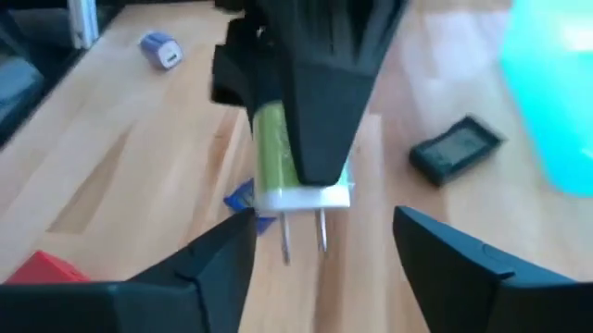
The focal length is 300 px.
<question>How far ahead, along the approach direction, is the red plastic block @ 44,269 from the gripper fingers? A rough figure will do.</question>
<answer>5 centimetres more.</answer>
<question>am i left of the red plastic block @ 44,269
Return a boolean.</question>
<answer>False</answer>
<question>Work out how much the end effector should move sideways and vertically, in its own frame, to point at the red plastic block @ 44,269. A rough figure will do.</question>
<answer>It's 17 centimetres left and 7 centimetres down.</answer>
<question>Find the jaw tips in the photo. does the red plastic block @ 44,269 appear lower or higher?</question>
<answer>The red plastic block @ 44,269 is lower in the photo.</answer>
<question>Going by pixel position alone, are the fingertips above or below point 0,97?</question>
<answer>In the photo, the fingertips are below point 0,97.</answer>
